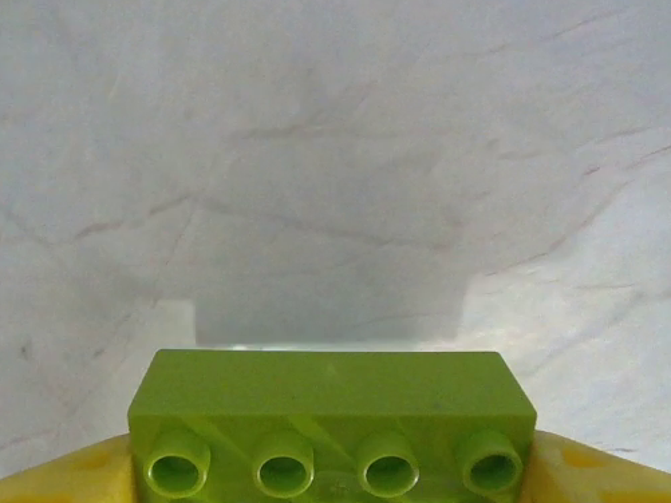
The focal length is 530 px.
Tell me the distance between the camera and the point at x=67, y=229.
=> 11.6 centimeters
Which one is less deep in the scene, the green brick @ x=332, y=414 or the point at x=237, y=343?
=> The green brick @ x=332, y=414
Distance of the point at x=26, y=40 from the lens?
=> 10.5 centimeters
